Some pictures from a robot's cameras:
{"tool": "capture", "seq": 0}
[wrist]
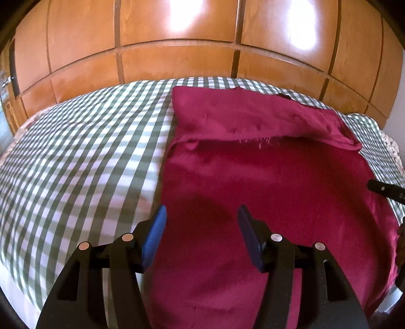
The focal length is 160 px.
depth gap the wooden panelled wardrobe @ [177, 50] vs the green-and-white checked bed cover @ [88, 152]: 5.7 inches
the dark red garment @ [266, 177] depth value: 6.6 inches
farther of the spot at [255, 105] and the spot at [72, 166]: the spot at [255, 105]
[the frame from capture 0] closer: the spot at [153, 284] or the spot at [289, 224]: the spot at [153, 284]
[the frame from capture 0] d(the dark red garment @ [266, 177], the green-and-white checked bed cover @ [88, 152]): 10.0 inches
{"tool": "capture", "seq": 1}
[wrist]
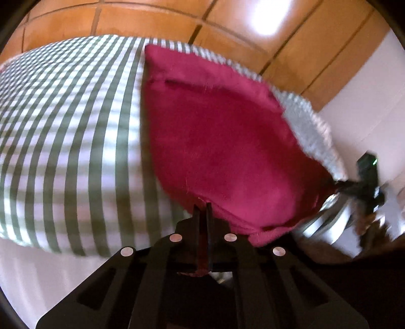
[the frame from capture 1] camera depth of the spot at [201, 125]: 7.8 inches
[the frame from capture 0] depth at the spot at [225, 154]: 7.3 inches
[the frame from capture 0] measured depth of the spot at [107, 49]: 12.0 inches
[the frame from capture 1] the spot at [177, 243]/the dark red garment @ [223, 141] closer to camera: the spot at [177, 243]
